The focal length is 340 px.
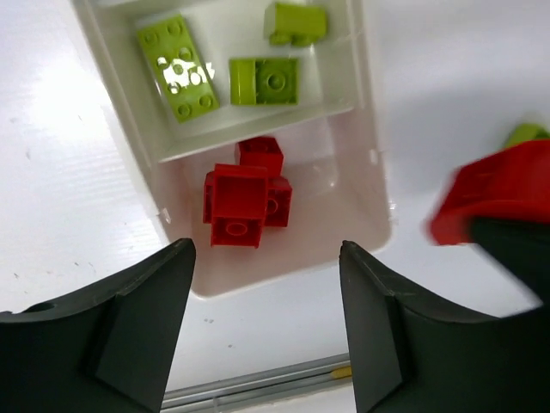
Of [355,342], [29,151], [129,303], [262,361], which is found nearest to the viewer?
[129,303]

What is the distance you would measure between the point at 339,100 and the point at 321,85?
0.114 feet

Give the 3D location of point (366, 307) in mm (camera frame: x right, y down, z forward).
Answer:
(26, 28, 96)

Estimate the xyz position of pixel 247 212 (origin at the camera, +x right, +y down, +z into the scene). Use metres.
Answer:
(-0.016, 0.002, 0.200)

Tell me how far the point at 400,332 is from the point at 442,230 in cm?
8.3

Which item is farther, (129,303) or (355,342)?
(355,342)

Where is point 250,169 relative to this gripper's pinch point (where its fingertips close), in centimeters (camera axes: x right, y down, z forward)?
(-0.9, -4.0, 5.2)

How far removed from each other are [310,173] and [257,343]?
0.192 metres

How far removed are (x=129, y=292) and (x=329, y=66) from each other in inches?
7.93

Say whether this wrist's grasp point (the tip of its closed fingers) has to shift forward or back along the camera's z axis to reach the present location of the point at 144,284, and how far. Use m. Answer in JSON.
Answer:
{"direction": "back", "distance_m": 0.052}

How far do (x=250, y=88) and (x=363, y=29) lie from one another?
8.8 cm

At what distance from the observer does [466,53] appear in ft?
0.893

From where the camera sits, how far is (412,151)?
11.71 inches

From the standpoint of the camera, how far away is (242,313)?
33.8cm

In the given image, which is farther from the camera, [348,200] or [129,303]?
[348,200]

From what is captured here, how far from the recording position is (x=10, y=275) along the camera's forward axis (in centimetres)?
29.0

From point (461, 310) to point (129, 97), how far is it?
18.3cm

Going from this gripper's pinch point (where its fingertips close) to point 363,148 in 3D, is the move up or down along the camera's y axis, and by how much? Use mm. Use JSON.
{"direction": "up", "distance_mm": 56}

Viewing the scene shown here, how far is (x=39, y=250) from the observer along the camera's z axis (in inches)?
11.20

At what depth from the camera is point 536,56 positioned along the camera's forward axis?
0.923 ft

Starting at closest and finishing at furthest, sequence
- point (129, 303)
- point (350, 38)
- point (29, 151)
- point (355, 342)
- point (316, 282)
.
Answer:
point (129, 303), point (355, 342), point (350, 38), point (29, 151), point (316, 282)

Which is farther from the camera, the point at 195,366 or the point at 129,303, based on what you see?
the point at 195,366

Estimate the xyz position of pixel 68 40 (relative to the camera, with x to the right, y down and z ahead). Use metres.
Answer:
(-0.143, -0.117, 0.231)

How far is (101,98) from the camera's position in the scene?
16.5cm

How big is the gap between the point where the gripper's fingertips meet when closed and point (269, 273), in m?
0.078

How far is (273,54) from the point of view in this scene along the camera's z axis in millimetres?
251

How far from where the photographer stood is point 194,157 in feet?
0.887
